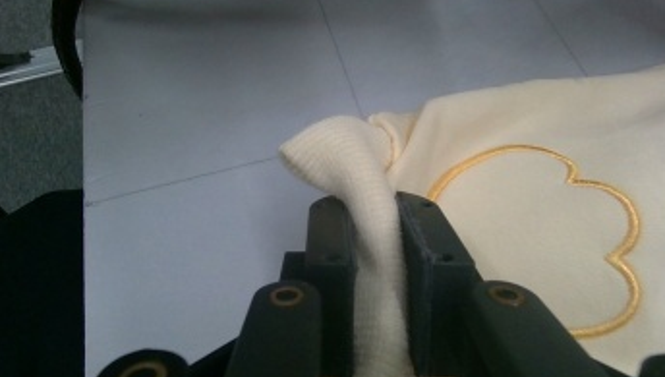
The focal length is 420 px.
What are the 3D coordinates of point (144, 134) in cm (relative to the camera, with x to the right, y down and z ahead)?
(-7.3, -2.1, 16.4)

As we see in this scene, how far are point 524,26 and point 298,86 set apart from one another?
0.102 meters

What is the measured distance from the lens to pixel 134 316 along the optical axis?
133 millimetres

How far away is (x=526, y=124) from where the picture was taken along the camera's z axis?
0.404 feet

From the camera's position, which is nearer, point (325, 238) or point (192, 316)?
point (325, 238)

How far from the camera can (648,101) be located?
5.56 inches

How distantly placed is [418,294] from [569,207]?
0.168 ft

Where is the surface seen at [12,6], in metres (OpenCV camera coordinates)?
(-0.854, -0.485, 1.132)

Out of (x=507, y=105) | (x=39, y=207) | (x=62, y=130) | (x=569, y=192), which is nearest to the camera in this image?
(x=569, y=192)

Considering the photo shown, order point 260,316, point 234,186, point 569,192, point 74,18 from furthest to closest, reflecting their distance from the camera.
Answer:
point 74,18
point 234,186
point 569,192
point 260,316

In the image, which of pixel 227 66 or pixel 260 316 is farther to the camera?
pixel 227 66

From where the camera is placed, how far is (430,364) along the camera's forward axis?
0.074 metres

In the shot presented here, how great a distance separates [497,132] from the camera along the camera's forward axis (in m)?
0.121

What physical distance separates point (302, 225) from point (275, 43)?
86mm

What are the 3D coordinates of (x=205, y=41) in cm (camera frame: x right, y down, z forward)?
(-5.5, -6.4, 18.6)

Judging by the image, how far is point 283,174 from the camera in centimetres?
15.5

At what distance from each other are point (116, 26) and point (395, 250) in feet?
0.570

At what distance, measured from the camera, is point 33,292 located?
0.645ft

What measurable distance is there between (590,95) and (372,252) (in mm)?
98

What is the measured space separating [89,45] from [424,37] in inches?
5.76

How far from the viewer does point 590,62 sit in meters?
0.175

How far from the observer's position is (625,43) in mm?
179
